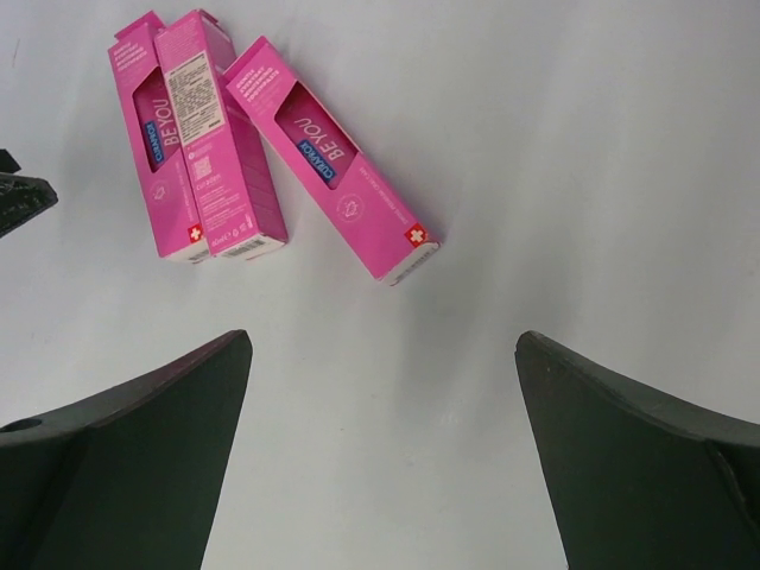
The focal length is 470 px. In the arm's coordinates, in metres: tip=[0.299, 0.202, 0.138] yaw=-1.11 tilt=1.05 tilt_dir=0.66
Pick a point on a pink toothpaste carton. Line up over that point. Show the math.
Pink toothpaste carton: at (149, 115)
Where the gripper would land: (453, 343)
Offset right in the picture ≈ -0.193 m
Offset up in the picture ≈ 0.152 m
Picture right, in the arm's axes = (cos(yaw), sin(yaw)) = (cos(-1.11), sin(-1.11)) = (0.445, -0.896)
Picture up, in the arm's axes = (-sin(yaw), cos(yaw)) = (0.896, 0.445)
Move = offset right × picture right + offset up × picture up = -0.193 × (0.445, -0.896) + 0.152 × (0.896, 0.445) = (0.050, 0.241) m
Goal = tip + move = (0.299, 0.202) + (0.050, 0.241) = (0.349, 0.443) m
Length of the move = √(0.050² + 0.241²) = 0.246 m
Already lined up (within 0.02 m)? 0.246 ≥ 0.02, so no
